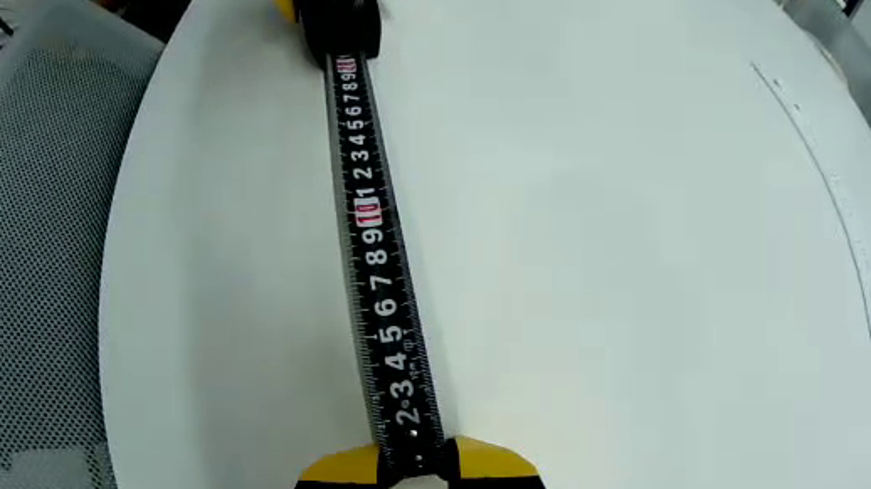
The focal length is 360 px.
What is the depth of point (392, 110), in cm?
17.2
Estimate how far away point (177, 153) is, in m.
0.176
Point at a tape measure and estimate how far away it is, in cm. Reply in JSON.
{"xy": [392, 353], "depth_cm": 12.3}
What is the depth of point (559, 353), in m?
0.134
